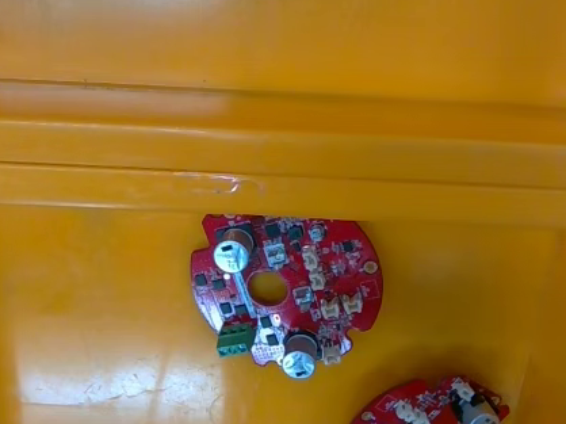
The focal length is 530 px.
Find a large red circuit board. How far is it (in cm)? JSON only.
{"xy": [344, 262], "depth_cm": 24.5}
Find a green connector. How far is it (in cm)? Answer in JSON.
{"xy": [233, 339], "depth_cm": 25.7}
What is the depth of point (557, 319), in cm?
25.7
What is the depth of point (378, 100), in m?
0.234
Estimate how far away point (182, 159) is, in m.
0.179
